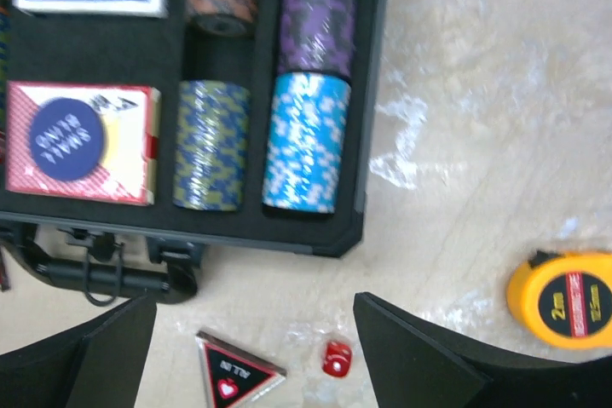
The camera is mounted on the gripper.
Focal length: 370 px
**Question:** Give the along-axis distance from the fingertip plane to the tape measure at (561, 284).
**Answer:** Approx. 4.3 centimeters.

**Question:** Does the tape measure at (561, 284) lie left or right of the jaws?
**Answer:** Looks like right.

**Question:** In which direction and by how much should the end effector translate sideways to align with the red die at (337, 354)?
**Answer:** Roughly 5.4 centimeters right for the red die at (337, 354).

**Question:** What is the depth gap between the gripper fingertips and the red die at (337, 354), along the approach direction only?
**Answer:** Still 3.2 centimeters.

